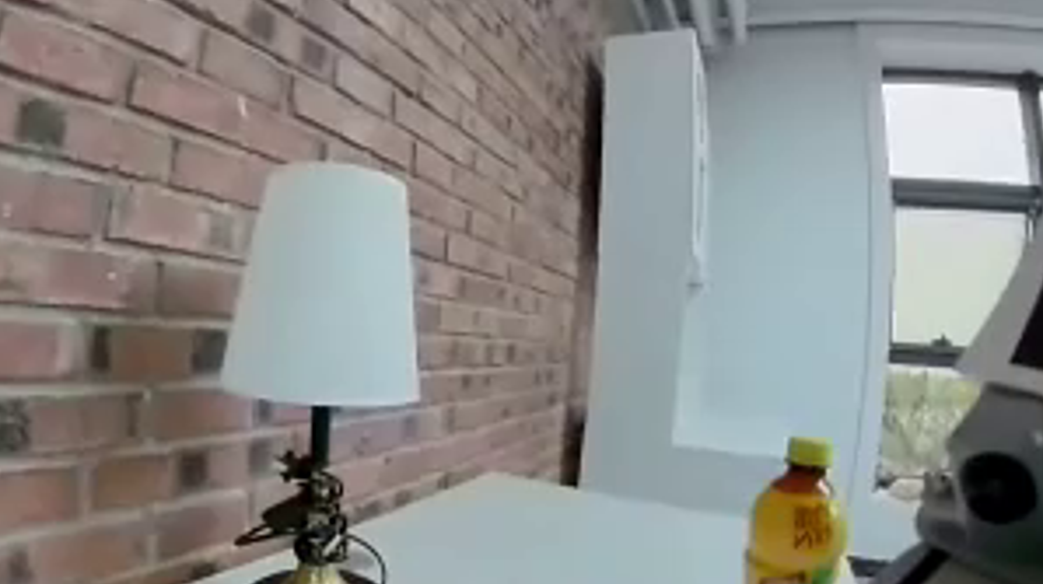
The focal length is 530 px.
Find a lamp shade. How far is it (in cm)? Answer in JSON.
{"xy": [323, 312], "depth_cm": 36.0}
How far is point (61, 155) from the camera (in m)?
0.348
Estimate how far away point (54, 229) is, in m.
0.351
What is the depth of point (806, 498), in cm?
30.9
